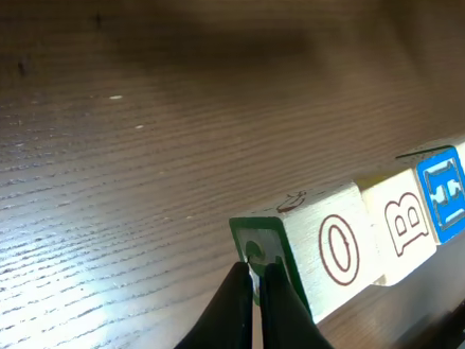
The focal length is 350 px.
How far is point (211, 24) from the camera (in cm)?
18.8
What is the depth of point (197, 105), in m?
0.191
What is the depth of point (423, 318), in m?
0.408
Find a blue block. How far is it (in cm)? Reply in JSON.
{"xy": [440, 169], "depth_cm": 12.8}
